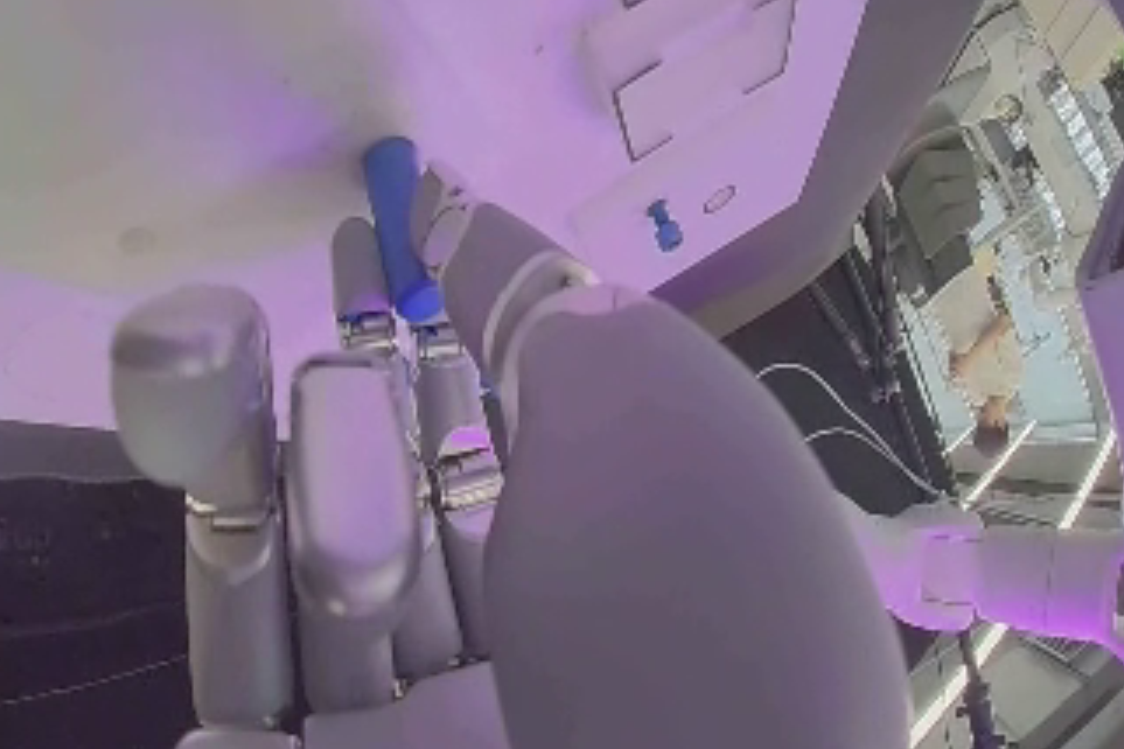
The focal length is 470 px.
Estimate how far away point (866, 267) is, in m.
0.750
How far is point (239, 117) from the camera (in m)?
0.105
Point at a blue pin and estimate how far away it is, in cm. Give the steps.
Pixel: (393, 222)
Edge pixels: (386, 138), (418, 328)
Size in the image = √((418 - 386)² + (328 - 138)²) = 193 px
Actual size ≈ 5.0 cm
Distance from the camera = focal length × actual size / size in the image = 470 × 5.0 / 193 = 12.2 cm
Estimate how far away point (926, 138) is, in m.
1.443
